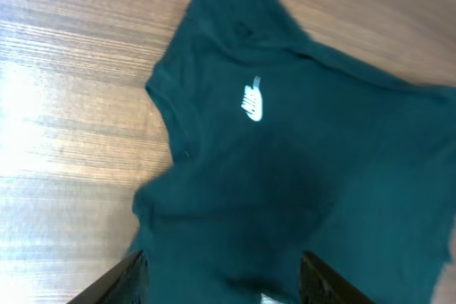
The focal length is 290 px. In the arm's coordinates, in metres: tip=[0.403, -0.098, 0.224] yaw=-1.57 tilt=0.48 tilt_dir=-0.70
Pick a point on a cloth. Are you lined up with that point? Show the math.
Cloth: pixel (320, 147)
Spot straight below the gripper: (154, 172)
Offset right in the picture: about 0.212 m
Offset up in the picture: about 0.027 m
Picture right, in the arm's axes = (cos(yaw), sin(yaw)) = (cos(-1.57), sin(-1.57)) = (0.001, -1.000)
Picture up, in the arm's axes = (-sin(yaw), cos(yaw)) = (1.000, 0.001)
Move = offset right * picture right + offset up * picture up = 0.212 * (0.001, -1.000) + 0.027 * (1.000, 0.001) = (0.027, -0.212) m
Goal = tip + move = (0.403, -0.098) + (0.027, -0.212) = (0.430, -0.310) m
Distance to move = sqrt(0.027^2 + (-0.212)^2) = 0.214 m
Lined up (within 0.02 m)? 0.214 >= 0.02, so no
